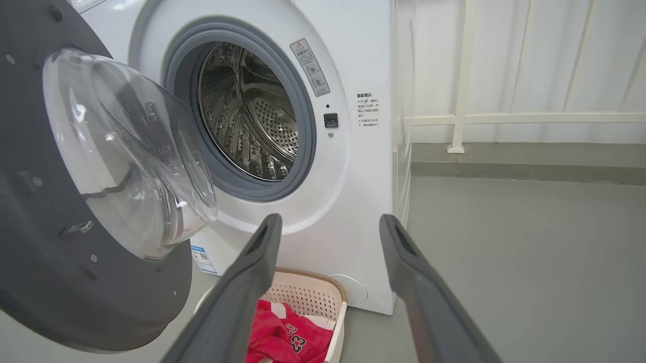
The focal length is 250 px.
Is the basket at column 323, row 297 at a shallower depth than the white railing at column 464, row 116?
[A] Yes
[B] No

A

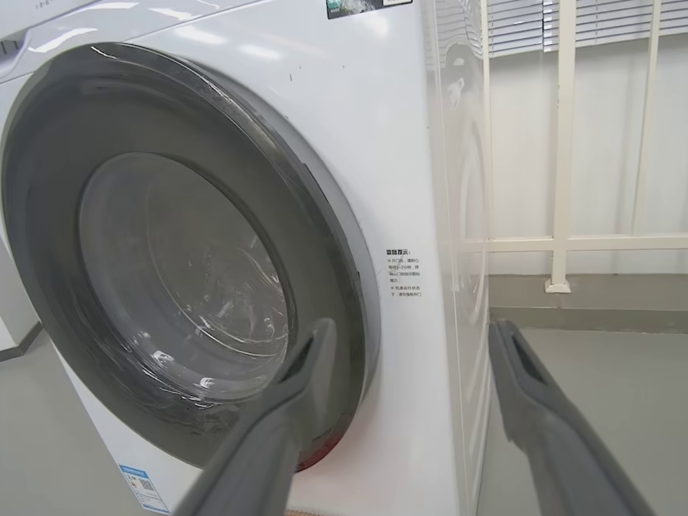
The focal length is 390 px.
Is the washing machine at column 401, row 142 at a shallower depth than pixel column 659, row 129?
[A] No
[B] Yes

B

